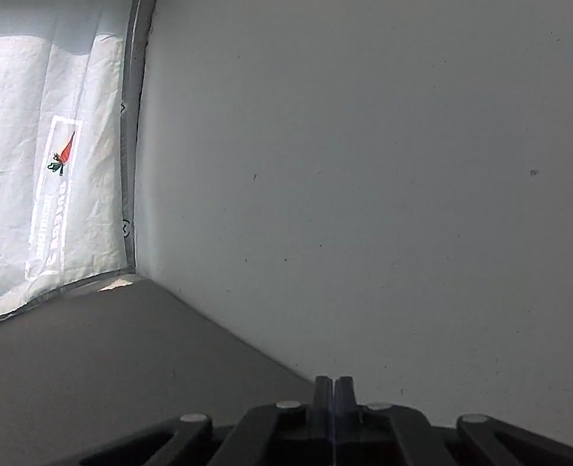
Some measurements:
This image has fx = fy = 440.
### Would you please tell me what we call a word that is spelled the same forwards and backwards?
Such a word is called a palindrome.

### What's the z-distance of point (13, 73) from the camera? (in inches)
17.5 inches

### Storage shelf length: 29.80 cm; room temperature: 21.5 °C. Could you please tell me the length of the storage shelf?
The storage shelf is 29.80 cm long.

### What is the distance between the plain grey wall at (445, 133) and point (504, 461), measured point to point? (in inches)
11.6 inches

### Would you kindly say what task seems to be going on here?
No clear task can be seen, as the gripper does not appear to be handling anything.

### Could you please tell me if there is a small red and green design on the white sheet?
Yes, there is.

### is the camera less than 20 inches away from the plain grey wall at (445, 133)
True or false?
True

### Which is farther from the spot the photo was taken from, point (72, 388) or point (504, 461)?
Point (72, 388)

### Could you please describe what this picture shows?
A dark gripper at the bottom edge faces a plain grey wall and a dark grey surface, with a bright white sheet hanging on the left.

